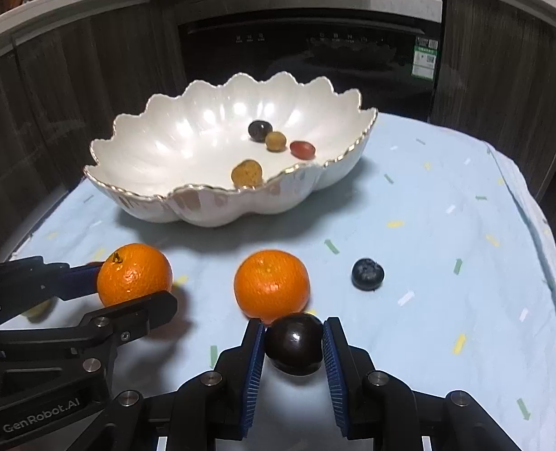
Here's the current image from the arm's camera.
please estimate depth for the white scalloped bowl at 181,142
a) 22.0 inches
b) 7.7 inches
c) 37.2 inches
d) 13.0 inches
d
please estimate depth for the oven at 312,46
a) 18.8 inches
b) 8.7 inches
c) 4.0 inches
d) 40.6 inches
a
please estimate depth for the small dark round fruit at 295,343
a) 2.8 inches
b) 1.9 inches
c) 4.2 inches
c
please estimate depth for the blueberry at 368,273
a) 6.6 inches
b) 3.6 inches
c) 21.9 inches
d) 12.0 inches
a
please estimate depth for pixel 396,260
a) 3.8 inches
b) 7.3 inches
b
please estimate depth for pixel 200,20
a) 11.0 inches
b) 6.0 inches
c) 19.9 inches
c
